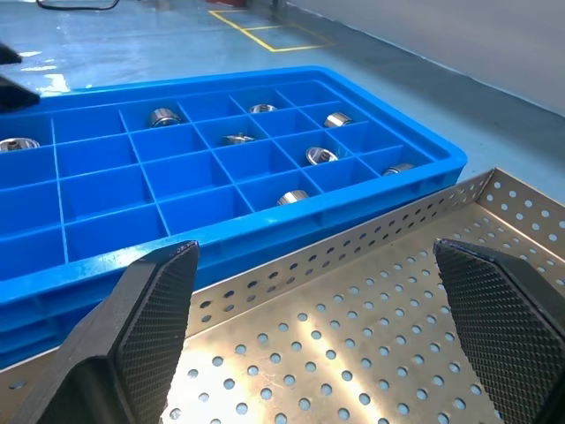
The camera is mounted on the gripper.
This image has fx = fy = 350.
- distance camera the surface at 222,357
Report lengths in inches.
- approx. 8.1 inches
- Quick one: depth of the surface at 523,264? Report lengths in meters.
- approx. 0.077 meters
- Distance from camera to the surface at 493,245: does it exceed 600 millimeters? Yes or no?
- no
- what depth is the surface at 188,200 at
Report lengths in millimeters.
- approx. 236 millimeters
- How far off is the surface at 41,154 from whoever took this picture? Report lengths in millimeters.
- approx. 264 millimeters
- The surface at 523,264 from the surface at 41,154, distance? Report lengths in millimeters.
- approx. 307 millimeters
